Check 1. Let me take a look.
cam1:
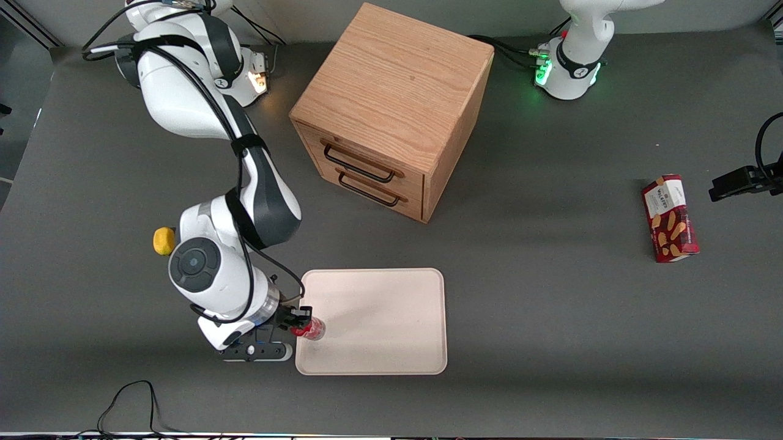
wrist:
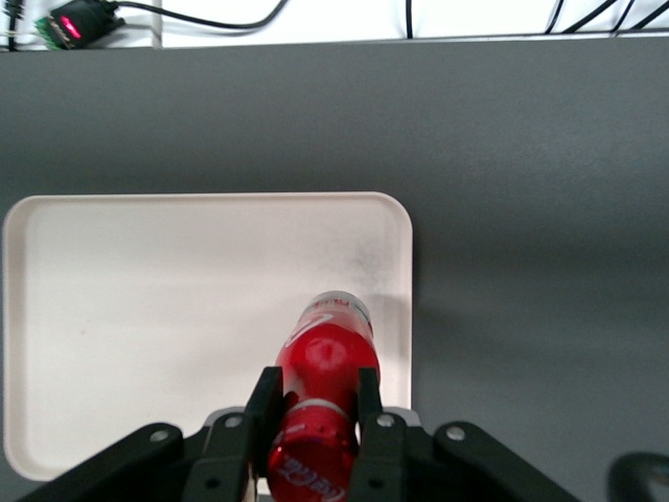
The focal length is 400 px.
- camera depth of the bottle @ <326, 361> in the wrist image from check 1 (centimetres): 16
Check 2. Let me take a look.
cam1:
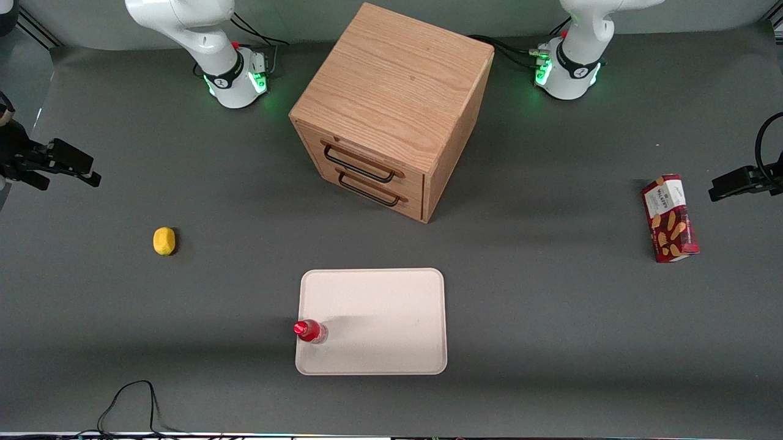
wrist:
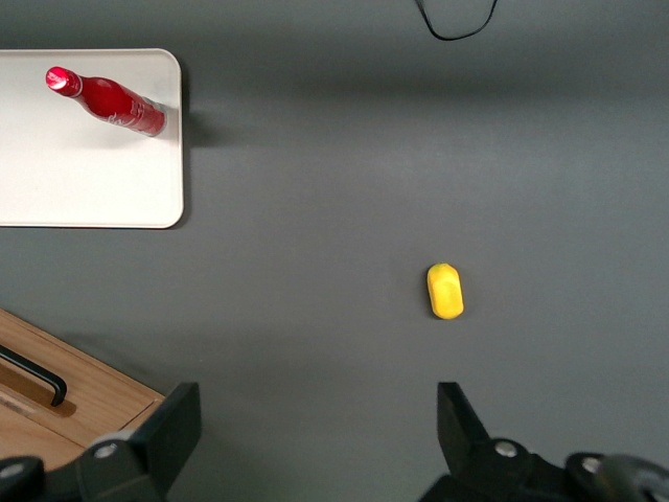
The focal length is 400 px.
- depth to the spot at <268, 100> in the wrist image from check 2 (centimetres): 60
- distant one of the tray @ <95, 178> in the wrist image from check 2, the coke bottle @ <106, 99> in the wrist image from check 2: tray
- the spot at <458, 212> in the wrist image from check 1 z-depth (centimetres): 34
